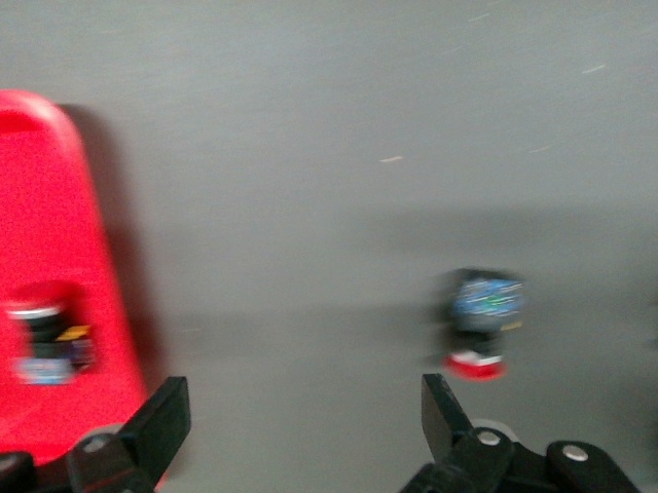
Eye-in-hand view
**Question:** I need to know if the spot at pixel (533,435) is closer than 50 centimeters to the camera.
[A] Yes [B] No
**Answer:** [A] Yes

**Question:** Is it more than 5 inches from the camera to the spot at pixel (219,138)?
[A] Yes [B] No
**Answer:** [A] Yes

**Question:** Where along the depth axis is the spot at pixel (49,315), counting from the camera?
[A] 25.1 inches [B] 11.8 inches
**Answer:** [B] 11.8 inches

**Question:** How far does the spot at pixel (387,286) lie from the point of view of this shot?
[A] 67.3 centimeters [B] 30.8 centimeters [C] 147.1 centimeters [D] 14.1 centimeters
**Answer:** [B] 30.8 centimeters

